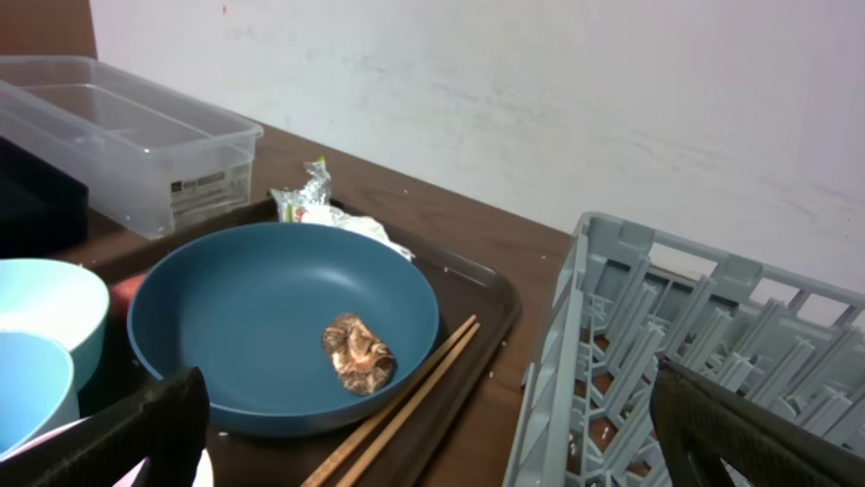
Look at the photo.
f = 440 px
Where is the bowl at (238, 302) left-right relative to the gripper fingers, and how far?

152 mm left.

How far does the arm still need to advance before the fingertips are even with the light-blue cup at (37, 369)?

Roughly 81 mm.

How should I move, left or right, to get my gripper in line with the light-blue cup at (37, 369)?

Left.

What distance separates the bowl at (238, 302) from the camera?

Roughly 347 mm.

